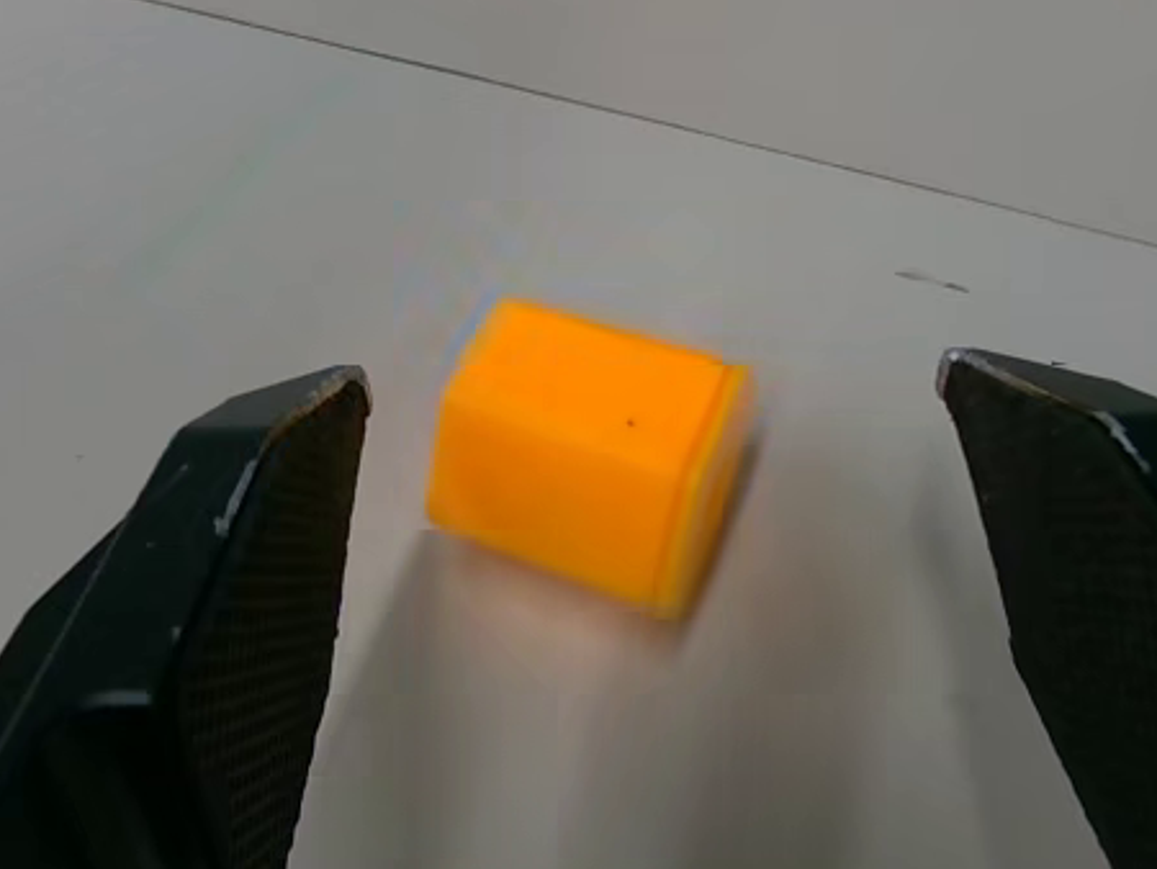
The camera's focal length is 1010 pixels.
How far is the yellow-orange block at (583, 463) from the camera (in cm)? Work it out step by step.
True size ≈ 2.8 cm
Edges: (549, 574), (626, 329)
Size in pixels = √((626 - 549)² + (574 - 329)²) = 257 px
Distance from the camera = focal length · true size / size in pixels = 1010 · 2.8 / 257 = 11.0 cm
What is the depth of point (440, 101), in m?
0.19
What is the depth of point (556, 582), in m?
0.12
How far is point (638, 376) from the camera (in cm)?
10.7
